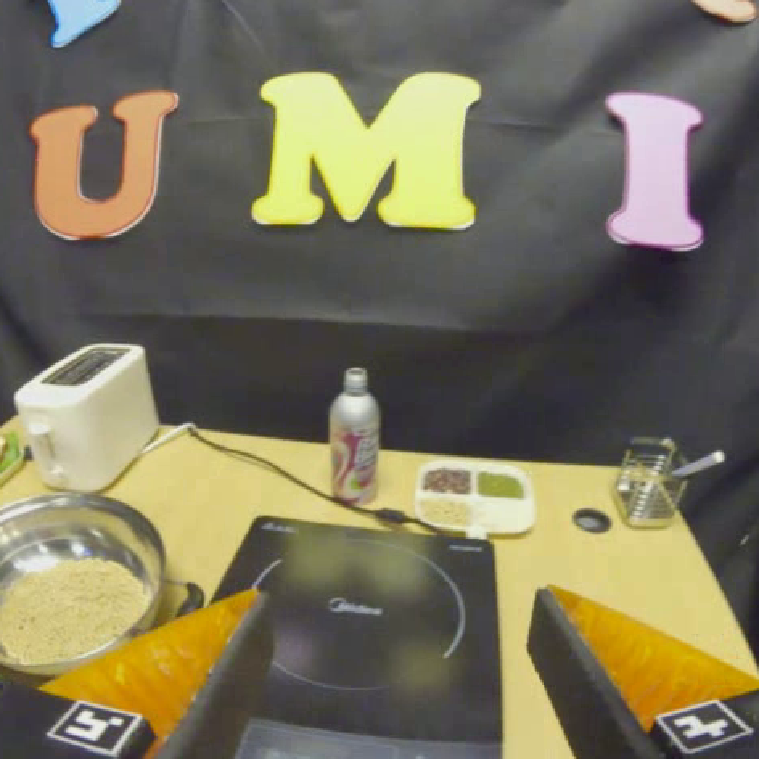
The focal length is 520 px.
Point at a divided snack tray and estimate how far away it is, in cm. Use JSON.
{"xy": [471, 491], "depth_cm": 70.5}
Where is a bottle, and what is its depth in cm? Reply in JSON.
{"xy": [357, 415], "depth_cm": 63.7}
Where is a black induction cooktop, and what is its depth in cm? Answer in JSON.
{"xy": [378, 721], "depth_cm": 33.3}
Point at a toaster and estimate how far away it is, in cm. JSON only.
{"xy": [86, 402], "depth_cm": 60.7}
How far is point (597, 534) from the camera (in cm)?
61.7
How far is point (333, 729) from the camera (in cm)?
32.3
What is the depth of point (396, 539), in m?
0.557
